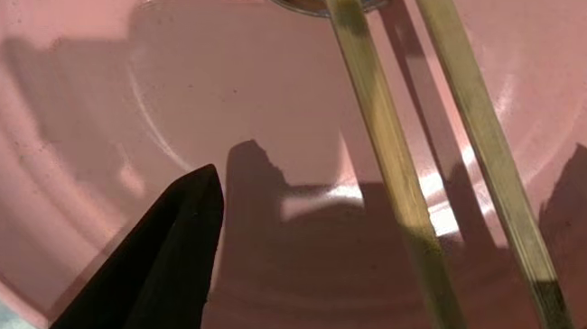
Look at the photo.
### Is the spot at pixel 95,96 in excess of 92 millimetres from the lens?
Yep.

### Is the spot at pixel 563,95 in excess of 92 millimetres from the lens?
Yep.

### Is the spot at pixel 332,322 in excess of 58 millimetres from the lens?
Yep.

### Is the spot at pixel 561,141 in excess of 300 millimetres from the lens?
Nope.

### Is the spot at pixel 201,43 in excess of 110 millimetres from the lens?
Yep.

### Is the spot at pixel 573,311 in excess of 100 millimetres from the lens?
Yep.

